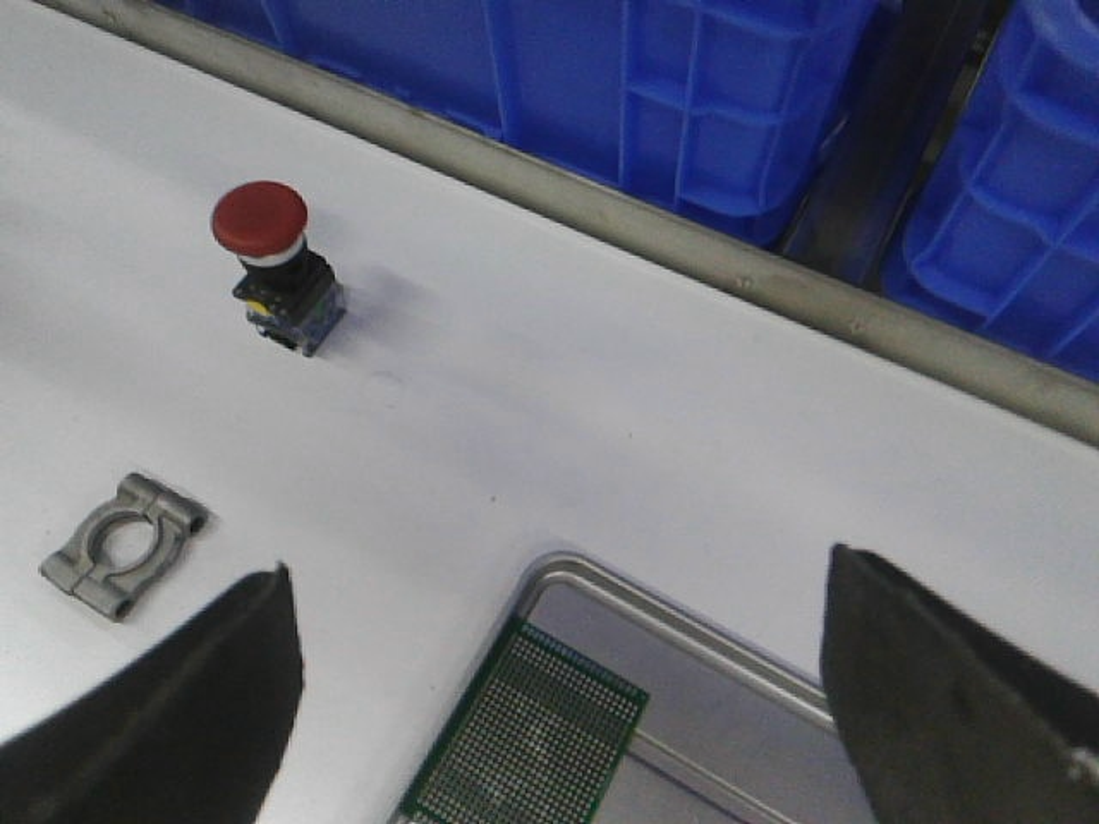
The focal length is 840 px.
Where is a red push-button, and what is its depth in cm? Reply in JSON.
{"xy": [258, 222], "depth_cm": 34.4}
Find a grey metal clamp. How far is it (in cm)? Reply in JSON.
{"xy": [81, 570], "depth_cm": 33.4}
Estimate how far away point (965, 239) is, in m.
0.341
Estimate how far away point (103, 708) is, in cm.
8.0
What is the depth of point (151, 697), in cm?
8.2
